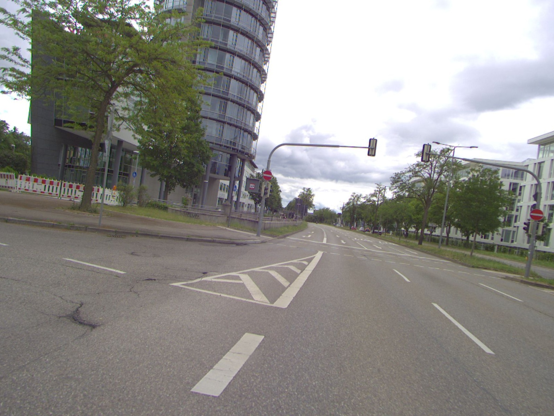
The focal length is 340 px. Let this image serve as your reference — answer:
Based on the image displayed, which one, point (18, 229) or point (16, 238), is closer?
point (16, 238)

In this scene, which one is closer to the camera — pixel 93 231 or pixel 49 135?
pixel 93 231

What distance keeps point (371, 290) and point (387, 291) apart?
2.10ft

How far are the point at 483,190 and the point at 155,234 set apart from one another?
74.4 ft

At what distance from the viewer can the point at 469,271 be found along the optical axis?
670 inches

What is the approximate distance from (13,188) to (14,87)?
26.6 feet

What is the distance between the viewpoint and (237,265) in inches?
365

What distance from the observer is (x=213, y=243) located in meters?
13.9

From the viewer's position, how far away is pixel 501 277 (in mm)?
16405

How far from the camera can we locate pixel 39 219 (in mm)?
11304

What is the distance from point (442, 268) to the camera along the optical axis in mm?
16953

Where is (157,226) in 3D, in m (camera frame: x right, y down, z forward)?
(-5.38, 0.79, 15.40)

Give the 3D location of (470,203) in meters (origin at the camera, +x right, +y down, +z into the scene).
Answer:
(14.26, -0.33, 25.12)

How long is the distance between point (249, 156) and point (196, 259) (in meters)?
52.3

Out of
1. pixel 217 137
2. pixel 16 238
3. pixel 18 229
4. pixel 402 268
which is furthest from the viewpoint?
pixel 217 137

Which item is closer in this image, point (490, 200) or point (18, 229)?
point (18, 229)

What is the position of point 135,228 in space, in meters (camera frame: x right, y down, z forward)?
(-5.45, 0.76, 13.13)

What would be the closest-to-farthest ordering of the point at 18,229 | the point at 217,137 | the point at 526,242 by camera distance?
1. the point at 18,229
2. the point at 217,137
3. the point at 526,242

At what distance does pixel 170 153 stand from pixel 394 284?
24.4 metres

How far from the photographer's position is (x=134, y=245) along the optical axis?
9.93m

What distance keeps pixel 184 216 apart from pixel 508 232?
81651mm

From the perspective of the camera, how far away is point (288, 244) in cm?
1897

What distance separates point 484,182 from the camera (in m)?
24.4
